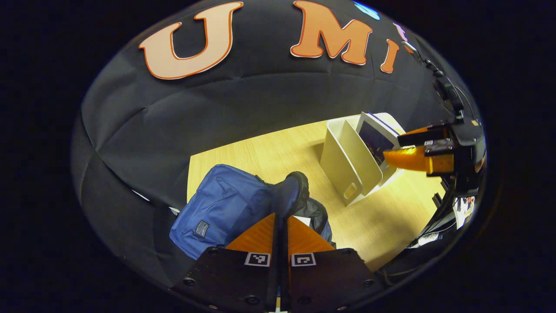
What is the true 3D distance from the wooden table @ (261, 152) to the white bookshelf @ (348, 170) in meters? 0.348 metres
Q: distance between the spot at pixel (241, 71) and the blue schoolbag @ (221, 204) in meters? 0.436 metres
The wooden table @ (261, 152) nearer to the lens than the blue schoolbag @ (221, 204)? No
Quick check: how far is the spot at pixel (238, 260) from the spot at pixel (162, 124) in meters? 0.555 metres
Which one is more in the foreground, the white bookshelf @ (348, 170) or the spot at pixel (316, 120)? The white bookshelf @ (348, 170)
